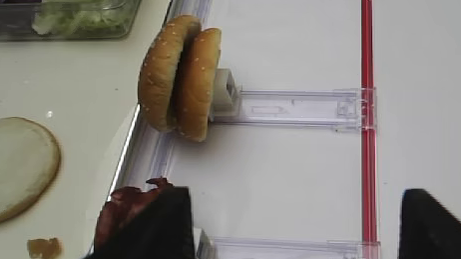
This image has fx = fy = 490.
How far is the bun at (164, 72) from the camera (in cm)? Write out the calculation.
Actual size ≈ 8.1 cm
Edge pixels: (151, 125), (179, 16)
Apparent size = sqrt((179 - 151)^2 + (125 - 16)^2) = 113 px
Distance from the camera = focal length * actual size / apparent size = 490 * 8.1 / 113 = 35.1 cm
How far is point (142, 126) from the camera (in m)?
0.393
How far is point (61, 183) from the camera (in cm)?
37.5
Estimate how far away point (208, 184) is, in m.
0.366
